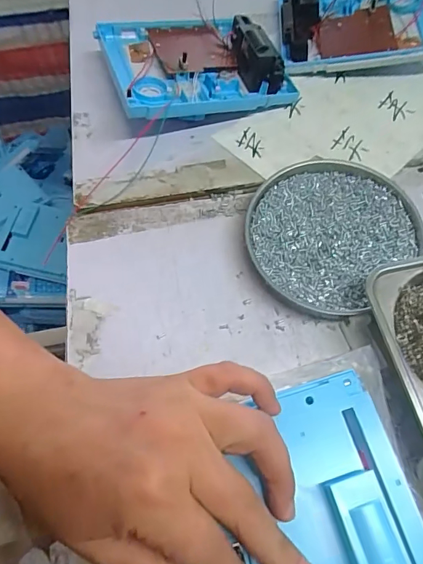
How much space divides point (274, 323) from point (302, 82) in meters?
0.264

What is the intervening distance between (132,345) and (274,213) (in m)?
0.152

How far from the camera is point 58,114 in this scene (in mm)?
1189

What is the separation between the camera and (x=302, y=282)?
329 mm

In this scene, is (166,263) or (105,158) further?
(105,158)

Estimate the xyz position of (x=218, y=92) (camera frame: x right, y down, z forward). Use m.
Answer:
(0.006, -0.178, 0.393)

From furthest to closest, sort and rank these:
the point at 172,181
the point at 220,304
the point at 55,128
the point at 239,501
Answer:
the point at 55,128 > the point at 172,181 > the point at 220,304 > the point at 239,501

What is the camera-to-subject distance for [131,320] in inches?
13.01

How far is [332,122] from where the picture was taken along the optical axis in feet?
1.288

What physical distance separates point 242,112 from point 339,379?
264 mm

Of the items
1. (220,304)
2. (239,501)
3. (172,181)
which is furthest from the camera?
(172,181)

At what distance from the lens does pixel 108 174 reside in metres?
0.374

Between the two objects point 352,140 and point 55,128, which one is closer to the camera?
point 352,140

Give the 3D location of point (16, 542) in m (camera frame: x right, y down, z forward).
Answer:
(-0.132, 0.177, 0.311)

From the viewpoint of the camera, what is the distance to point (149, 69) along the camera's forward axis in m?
0.396

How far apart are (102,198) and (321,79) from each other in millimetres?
255

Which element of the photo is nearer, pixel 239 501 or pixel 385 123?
pixel 239 501

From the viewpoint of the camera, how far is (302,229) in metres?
0.346

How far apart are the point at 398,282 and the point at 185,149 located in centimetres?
21.8

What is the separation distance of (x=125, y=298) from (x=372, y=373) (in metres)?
0.187

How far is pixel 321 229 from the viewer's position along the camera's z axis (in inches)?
13.65

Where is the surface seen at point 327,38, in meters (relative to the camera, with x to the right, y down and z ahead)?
(0.121, -0.255, 0.428)

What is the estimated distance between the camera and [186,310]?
1.088ft
